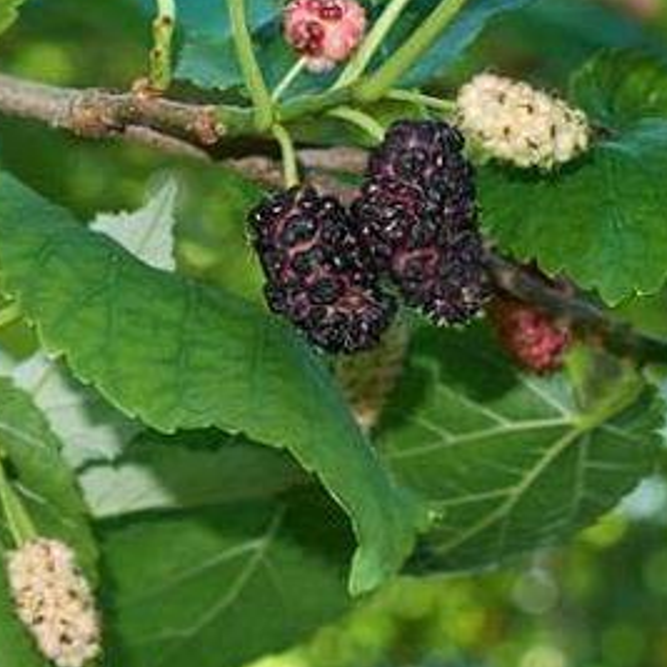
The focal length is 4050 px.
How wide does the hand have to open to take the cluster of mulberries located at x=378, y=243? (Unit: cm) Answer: I'd estimate 2.7 centimeters.
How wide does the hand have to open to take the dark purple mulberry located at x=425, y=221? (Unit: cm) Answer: I'd estimate 1.4 centimeters.
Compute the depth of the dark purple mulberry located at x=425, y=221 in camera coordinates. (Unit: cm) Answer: 46.8 centimeters, roughly.
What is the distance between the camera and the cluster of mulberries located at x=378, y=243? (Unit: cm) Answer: Somewhere near 47.1 centimeters.
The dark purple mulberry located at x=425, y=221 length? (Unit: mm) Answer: It's 24 millimeters long.
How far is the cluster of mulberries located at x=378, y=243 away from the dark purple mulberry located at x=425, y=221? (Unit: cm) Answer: Roughly 0.7 centimeters.
